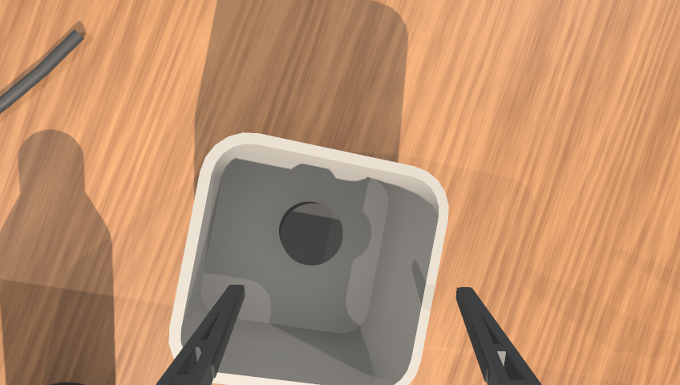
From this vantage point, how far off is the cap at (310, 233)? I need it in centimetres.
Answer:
The camera depth at the cap at (310, 233) is 27 centimeters.
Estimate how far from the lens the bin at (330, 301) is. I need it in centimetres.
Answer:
Measured from the camera, the bin at (330, 301) is 29 centimeters away.
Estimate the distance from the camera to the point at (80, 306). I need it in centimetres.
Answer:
The photo places the point at (80, 306) at a depth of 27 centimeters.
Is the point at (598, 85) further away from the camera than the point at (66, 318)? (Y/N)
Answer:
Y.
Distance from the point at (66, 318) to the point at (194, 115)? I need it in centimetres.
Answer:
Measured point to point, the point at (194, 115) and the point at (66, 318) are 13 centimeters apart.
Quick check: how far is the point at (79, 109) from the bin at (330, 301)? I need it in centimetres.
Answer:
The point at (79, 109) and the bin at (330, 301) sit about 18 centimeters from each other.
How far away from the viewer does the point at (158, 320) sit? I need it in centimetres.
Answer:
The camera is separated from the point at (158, 320) by 27 centimeters.
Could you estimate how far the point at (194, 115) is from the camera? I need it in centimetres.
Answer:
The camera depth at the point at (194, 115) is 28 centimeters.
